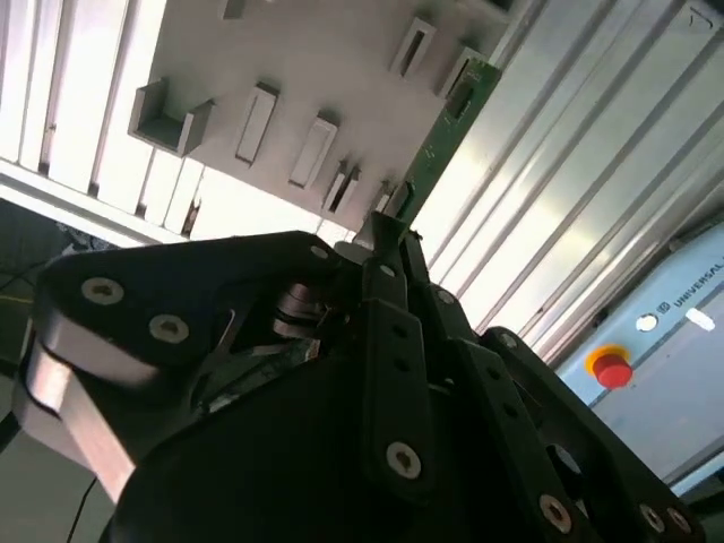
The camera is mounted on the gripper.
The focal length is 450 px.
Question: Given 10cm, is the ram stick at (x=446, y=123) nearer the camera than that?
Answer: no

Question: Camera-to-surface at (x=630, y=88) range, in cm? Tell me briefly.
Answer: 31.5cm or so.

Question: Along the viewing direction, how far away is the surface at (x=661, y=402), in cm? Tell me briefly.
Answer: It's roughly 42.7cm from the lens.

Question: The surface at (x=706, y=287) vs the surface at (x=334, y=313): is the first one farther from the camera?
Answer: yes

Question: Find the distance between the surface at (x=661, y=402) and the ram stick at (x=446, y=123). Use cm. Tell me briefly.
Answer: About 40.8cm.

Question: Identify the one closer to the camera: the surface at (x=257, y=453) or the surface at (x=50, y=75). Tell me briefly.
Answer: That would be the surface at (x=257, y=453).

Question: Quick one: depth of the surface at (x=523, y=131), in cm? Tell me briefly.
Answer: It's about 33.3cm away.

